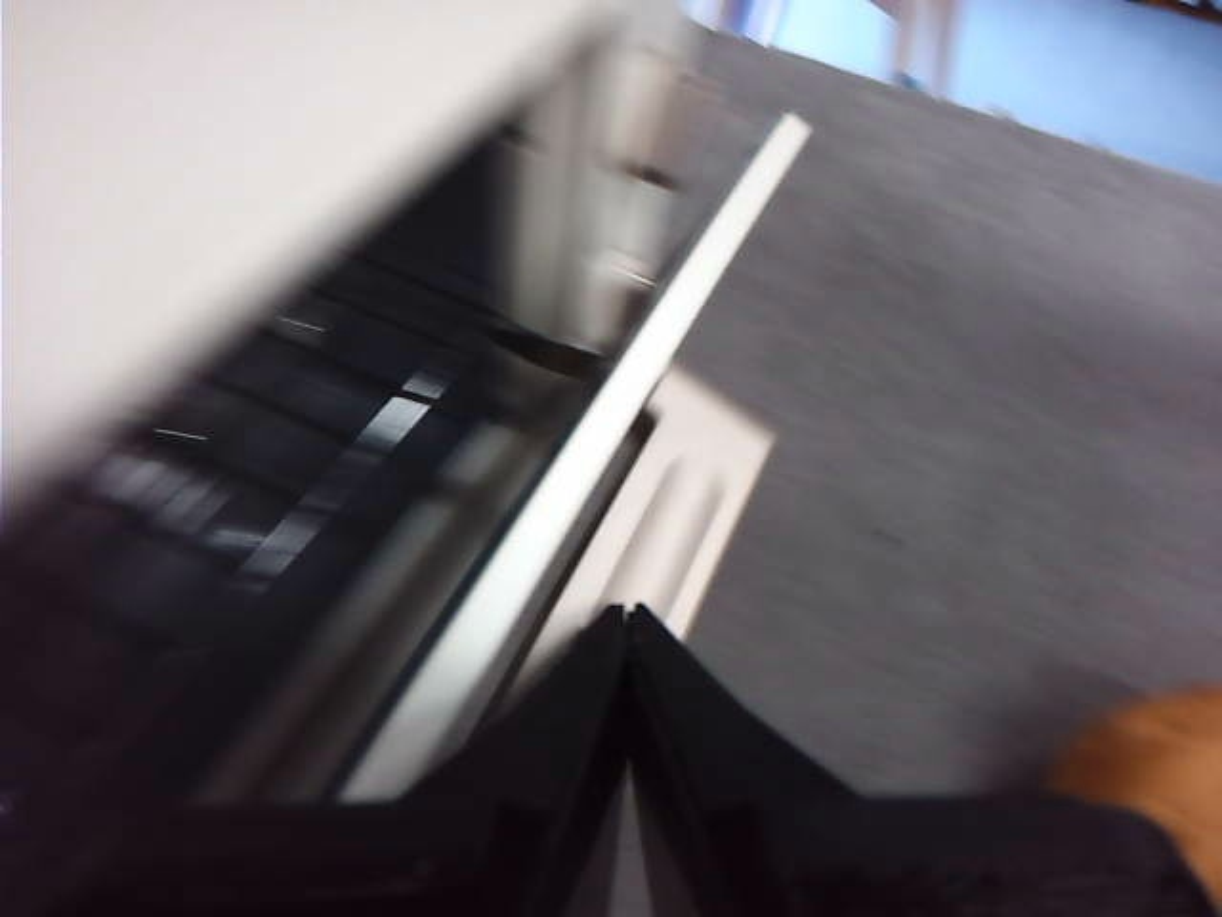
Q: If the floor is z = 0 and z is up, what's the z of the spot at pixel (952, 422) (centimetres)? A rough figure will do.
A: 0 cm.
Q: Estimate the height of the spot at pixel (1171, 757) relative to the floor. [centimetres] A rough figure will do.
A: 5 cm.
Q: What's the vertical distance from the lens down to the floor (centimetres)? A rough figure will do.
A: 29 cm.
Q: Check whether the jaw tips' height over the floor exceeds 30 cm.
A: No.
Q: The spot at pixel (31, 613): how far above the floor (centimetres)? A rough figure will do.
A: 3 cm.
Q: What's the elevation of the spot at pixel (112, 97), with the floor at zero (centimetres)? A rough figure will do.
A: 20 cm.
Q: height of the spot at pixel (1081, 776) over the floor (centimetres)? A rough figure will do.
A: 3 cm.
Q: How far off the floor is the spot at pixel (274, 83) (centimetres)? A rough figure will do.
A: 20 cm.
